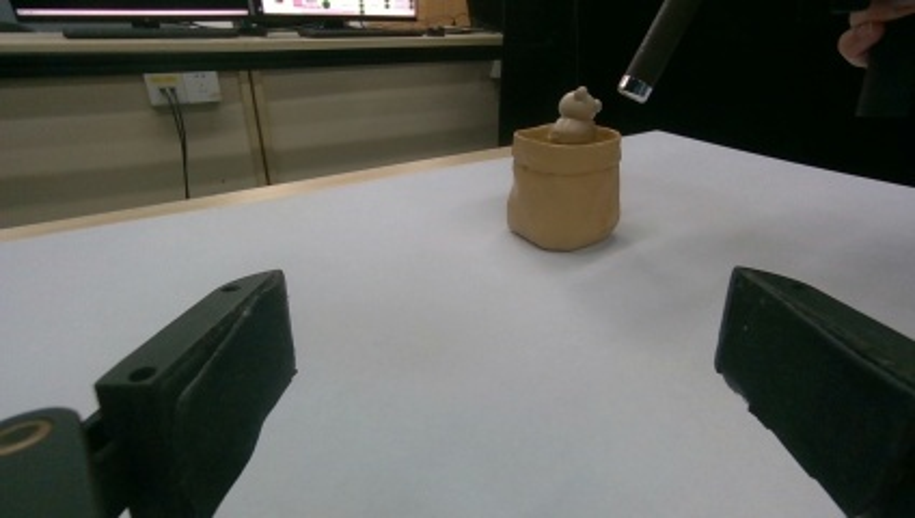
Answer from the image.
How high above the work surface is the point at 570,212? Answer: 3.1 cm
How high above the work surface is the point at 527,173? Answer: 5.4 cm
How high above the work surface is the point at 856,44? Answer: 14.0 cm
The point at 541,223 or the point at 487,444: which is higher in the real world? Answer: the point at 541,223
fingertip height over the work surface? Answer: 9.6 cm
